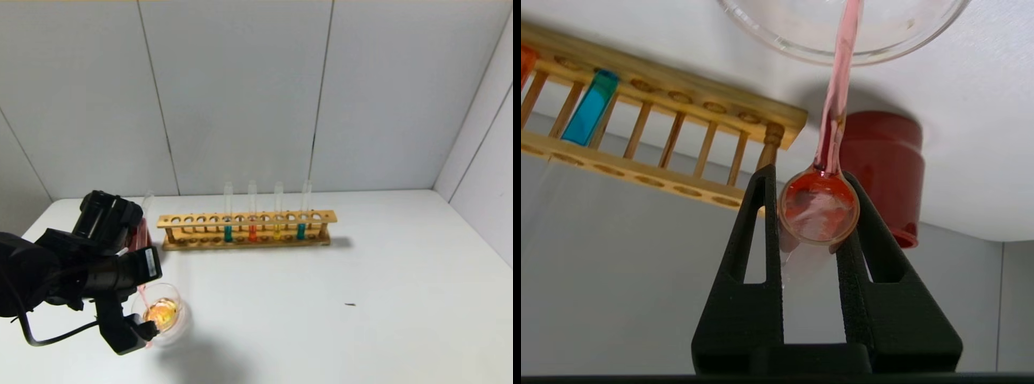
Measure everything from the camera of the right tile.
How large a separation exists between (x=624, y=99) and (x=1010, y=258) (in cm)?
60.4

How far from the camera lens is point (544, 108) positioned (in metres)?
0.406

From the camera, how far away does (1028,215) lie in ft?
1.298

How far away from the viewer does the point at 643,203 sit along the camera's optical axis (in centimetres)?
43.6

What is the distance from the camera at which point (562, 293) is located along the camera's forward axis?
39.4 cm

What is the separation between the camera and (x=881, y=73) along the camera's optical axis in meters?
0.211

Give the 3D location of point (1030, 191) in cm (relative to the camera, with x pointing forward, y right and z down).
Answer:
(33.2, 24.4, -0.1)

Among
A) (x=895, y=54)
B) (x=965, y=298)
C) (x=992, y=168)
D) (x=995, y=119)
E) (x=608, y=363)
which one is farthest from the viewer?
(x=965, y=298)

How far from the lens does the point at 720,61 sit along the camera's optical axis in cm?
23.6

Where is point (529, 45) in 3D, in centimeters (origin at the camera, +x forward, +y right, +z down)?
(24.4, -17.9, -10.5)

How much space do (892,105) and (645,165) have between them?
0.586ft

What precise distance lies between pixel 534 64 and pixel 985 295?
2.074ft

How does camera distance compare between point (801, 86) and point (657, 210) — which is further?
point (657, 210)

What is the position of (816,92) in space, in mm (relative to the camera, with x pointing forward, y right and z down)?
(249, 28, -72)

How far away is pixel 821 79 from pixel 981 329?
0.491 metres

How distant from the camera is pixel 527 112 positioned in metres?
0.268

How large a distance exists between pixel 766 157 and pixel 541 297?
318mm

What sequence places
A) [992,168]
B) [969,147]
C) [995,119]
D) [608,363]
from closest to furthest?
[995,119]
[969,147]
[992,168]
[608,363]

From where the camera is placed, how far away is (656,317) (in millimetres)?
414

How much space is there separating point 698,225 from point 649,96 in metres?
0.207

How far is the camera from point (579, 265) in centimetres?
40.4

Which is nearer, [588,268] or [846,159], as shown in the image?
[846,159]
